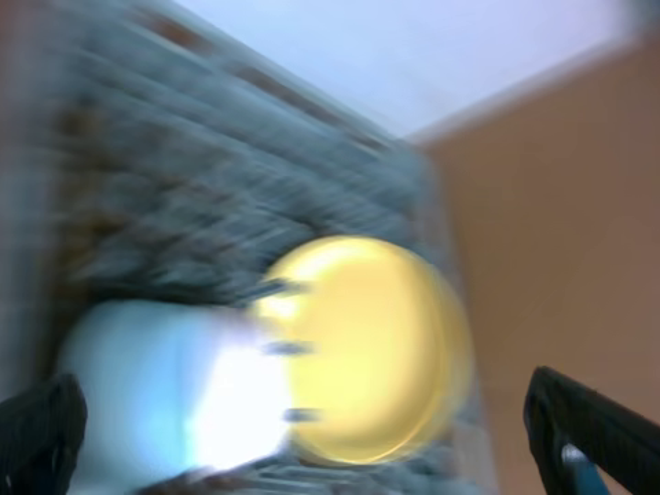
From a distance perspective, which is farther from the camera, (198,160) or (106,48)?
(198,160)

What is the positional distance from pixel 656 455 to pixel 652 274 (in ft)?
1.821

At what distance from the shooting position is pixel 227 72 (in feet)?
1.338

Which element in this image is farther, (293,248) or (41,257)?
(293,248)

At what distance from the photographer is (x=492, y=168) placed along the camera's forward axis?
0.655 metres

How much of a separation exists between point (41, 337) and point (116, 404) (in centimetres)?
9.3

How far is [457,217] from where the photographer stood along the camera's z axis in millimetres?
674

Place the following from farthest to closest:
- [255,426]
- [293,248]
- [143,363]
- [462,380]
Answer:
[462,380] > [293,248] > [255,426] > [143,363]

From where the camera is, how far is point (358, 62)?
55.1 centimetres

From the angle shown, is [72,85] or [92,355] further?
[72,85]

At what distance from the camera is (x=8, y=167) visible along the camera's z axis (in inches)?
12.35

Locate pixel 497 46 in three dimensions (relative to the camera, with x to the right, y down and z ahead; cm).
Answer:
(20.2, -24.5, 55.5)

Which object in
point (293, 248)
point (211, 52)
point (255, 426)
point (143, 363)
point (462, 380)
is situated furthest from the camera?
point (462, 380)

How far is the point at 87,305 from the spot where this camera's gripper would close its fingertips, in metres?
0.271

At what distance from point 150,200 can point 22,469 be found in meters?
0.310

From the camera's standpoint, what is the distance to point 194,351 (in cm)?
27.6

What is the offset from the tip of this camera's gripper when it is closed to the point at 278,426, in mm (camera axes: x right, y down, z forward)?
(-28, 89, 210)

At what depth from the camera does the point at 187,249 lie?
0.376 metres

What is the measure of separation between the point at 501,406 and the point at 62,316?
0.528m

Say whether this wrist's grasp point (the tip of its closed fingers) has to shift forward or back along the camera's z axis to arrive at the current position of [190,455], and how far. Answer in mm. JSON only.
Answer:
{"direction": "forward", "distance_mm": 165}

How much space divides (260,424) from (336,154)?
31.8 cm

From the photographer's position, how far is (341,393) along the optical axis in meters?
0.413

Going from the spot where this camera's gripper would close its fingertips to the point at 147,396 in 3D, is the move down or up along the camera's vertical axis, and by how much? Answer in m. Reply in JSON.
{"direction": "down", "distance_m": 0.049}

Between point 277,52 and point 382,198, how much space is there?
215 mm

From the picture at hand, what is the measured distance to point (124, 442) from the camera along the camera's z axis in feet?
0.786

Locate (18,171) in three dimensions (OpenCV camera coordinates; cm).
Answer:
(-22.4, -5.5, 30.2)

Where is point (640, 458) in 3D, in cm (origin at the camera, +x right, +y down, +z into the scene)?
(4.5, 3.1, 6.8)
